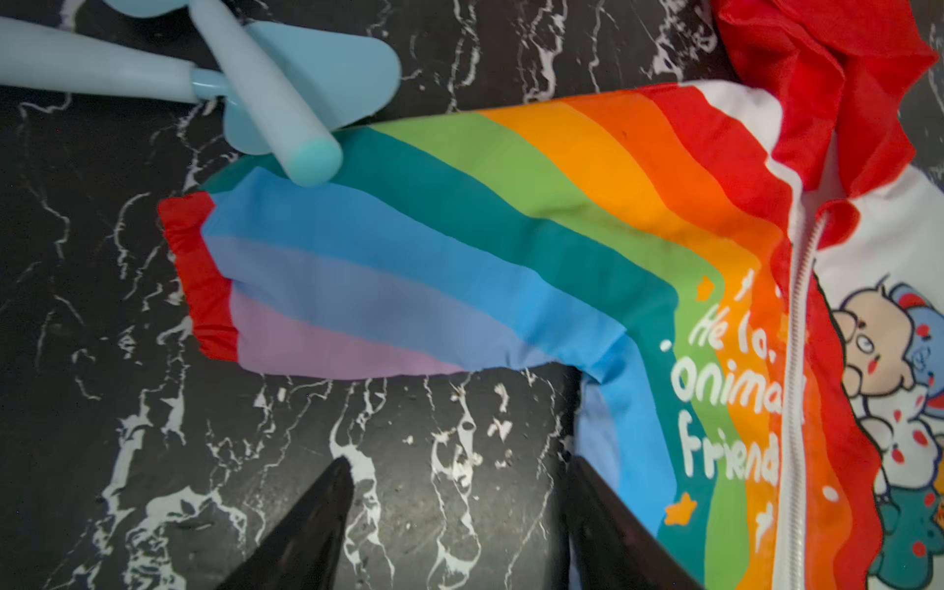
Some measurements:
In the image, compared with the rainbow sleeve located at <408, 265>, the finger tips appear lower.
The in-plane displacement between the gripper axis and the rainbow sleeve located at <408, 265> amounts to 0.028 m to the left and 0.022 m up.
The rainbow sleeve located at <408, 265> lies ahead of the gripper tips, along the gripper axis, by 0.093 m.
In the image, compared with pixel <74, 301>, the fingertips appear lower.
